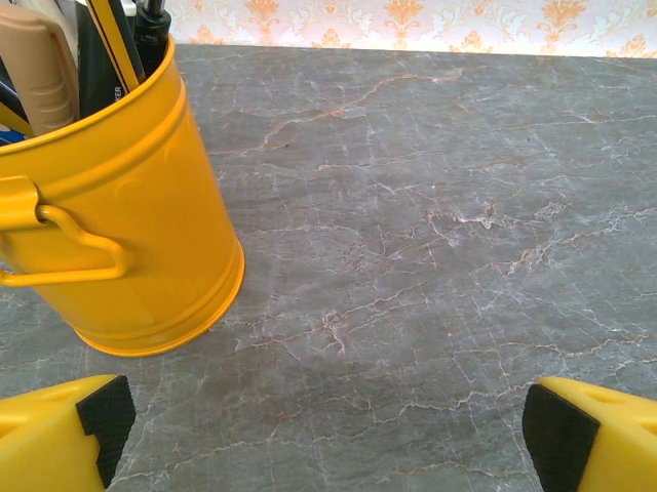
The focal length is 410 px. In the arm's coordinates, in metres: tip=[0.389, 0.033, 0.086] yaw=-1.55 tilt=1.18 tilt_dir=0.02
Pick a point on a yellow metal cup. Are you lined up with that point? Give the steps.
Yellow metal cup: at (117, 231)
Going straight down, the gripper lands at: (335, 476)
Error right in the image ≈ -0.070 m
Error up in the image ≈ 0.056 m
Image right, in the arm's axes = (cos(yaw), sin(yaw)) = (cos(-1.55), sin(-1.55)) = (0.021, -1.000)
Image up, in the arm's axes = (-sin(yaw), cos(yaw)) = (1.000, 0.021)
Move = error right × image right + error up × image up = -0.070 × (0.021, -1.000) + 0.056 × (1.000, 0.021) = (0.055, 0.071) m
New position = tip + move = (0.389, 0.033) + (0.055, 0.071) = (0.444, 0.104) m
Distance to move = √(0.055² + 0.071²) = 0.090 m
Lined up (within 0.02 m)? 0.090 ≥ 0.02, so no
